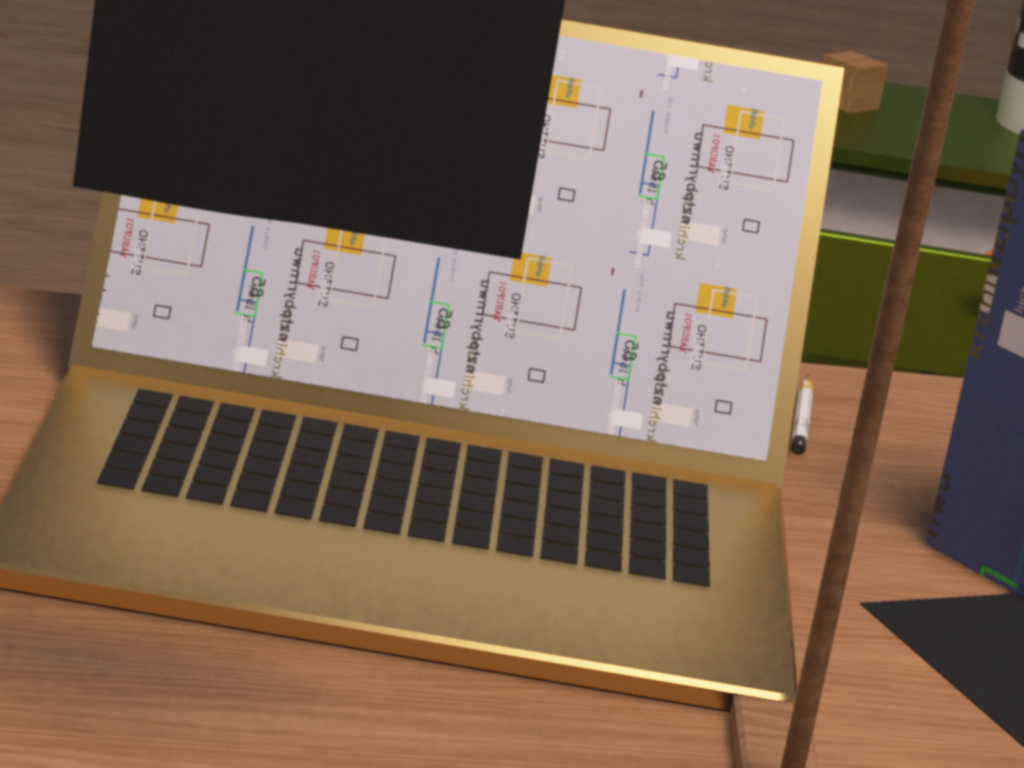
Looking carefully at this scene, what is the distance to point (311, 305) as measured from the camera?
1464 millimetres

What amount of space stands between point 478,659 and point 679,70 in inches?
14.42

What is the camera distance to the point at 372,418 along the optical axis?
1.452m

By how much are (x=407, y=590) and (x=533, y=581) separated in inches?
2.31

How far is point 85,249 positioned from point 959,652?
2178 millimetres

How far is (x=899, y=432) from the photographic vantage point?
158.0cm

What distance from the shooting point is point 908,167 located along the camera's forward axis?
233.8 centimetres

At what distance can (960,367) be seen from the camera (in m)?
2.208

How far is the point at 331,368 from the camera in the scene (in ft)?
4.785

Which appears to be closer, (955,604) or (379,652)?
(379,652)

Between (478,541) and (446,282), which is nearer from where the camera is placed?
(478,541)

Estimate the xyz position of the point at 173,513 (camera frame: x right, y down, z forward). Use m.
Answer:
(-0.141, 0.054, 1.319)

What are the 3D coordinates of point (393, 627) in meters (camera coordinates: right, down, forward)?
(-0.047, 0.096, 1.252)

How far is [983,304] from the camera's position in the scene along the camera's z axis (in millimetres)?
1404

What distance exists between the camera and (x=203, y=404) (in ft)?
4.698

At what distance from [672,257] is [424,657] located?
0.301m

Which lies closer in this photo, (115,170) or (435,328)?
(115,170)
